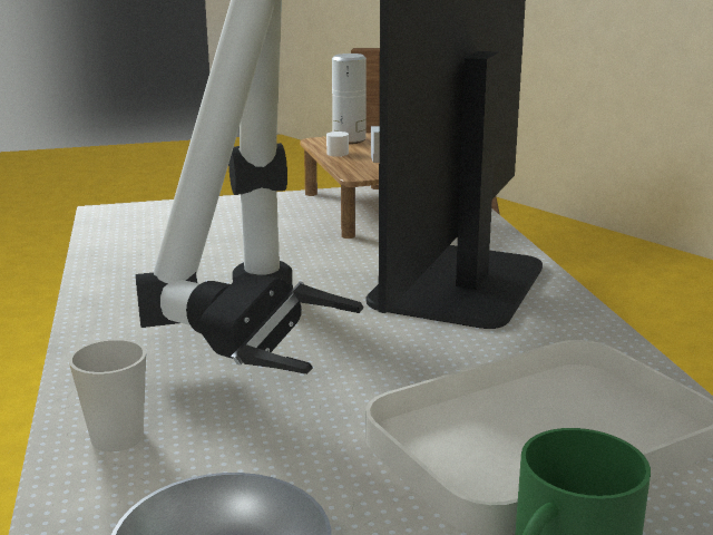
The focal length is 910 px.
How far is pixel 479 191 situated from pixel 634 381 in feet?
0.928

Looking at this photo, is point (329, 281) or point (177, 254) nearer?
point (177, 254)

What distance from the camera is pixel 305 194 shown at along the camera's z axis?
1.483 metres

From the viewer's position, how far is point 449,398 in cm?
86.4

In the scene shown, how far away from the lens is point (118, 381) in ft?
2.477

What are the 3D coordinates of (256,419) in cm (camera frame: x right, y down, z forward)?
(-9.2, 14.0, 83.6)

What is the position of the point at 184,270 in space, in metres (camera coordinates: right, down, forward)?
(-0.171, 0.003, 0.897)

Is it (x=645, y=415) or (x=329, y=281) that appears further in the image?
(x=329, y=281)

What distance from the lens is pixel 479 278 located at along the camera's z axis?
110.1cm

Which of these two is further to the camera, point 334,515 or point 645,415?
point 645,415

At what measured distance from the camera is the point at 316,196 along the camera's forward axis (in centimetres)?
147.6

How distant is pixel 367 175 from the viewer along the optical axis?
1.272 meters

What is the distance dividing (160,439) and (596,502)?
1.282ft

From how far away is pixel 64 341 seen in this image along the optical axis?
0.986 meters

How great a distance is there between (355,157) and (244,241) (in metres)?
0.349

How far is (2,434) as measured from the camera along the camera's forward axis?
230.2cm

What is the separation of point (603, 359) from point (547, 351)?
5.7 cm
